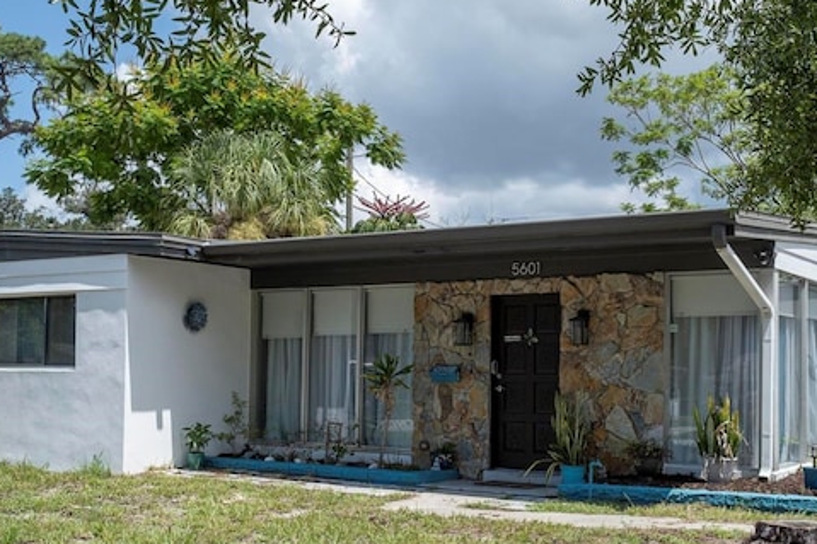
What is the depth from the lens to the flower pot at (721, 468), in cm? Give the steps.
Edges: (702, 472), (739, 472)
True size across the line of sight ≈ 35.6 cm
Size in the image = 739 - 702 = 37 px
Focal length ≈ 1040 px
Distance from the camera = focal length × true size / size in the image = 1040 × 35.6 / 37 = 1000.6 cm
